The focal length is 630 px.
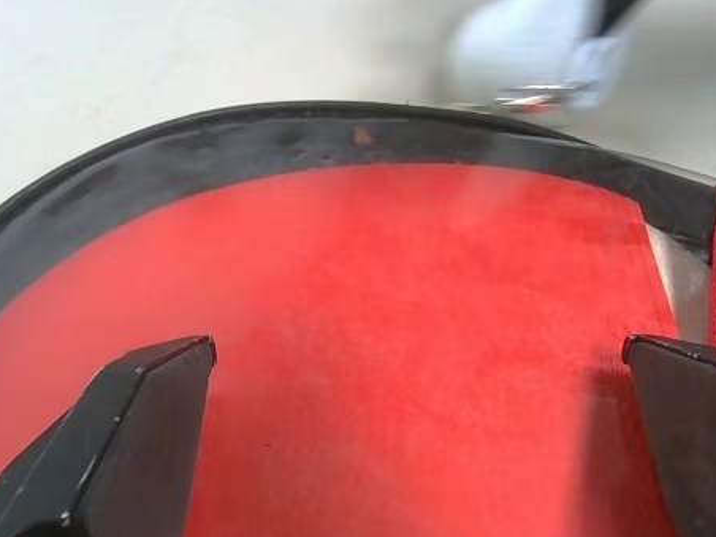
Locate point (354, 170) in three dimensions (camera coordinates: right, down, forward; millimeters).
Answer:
(-1, -23, 147)

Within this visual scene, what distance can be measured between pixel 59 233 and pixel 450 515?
103 mm

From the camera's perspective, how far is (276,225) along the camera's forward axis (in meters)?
0.138

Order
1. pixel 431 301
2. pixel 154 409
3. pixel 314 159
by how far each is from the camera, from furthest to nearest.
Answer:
pixel 314 159 > pixel 431 301 > pixel 154 409

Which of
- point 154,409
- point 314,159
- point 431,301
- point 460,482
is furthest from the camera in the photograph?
point 314,159

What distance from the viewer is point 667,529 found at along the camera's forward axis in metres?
0.088

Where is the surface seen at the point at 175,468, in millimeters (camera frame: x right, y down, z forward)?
(-24, 27, 82)

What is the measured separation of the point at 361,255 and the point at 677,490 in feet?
0.236

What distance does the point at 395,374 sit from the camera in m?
0.111

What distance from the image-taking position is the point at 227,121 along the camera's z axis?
15.4 centimetres

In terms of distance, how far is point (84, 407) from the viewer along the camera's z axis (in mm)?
69

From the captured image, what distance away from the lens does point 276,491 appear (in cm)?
9.8

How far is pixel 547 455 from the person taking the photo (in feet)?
0.321

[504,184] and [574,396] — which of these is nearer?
[574,396]

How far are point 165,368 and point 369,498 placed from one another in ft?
0.126

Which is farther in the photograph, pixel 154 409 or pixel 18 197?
pixel 18 197

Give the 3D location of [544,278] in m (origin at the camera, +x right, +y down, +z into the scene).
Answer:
(0.037, 0.002, 0.123)

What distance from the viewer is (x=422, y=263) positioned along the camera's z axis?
0.127 m

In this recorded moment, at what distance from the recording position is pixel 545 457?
98 mm

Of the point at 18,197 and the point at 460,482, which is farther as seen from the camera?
the point at 18,197

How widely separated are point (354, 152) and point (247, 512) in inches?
3.43
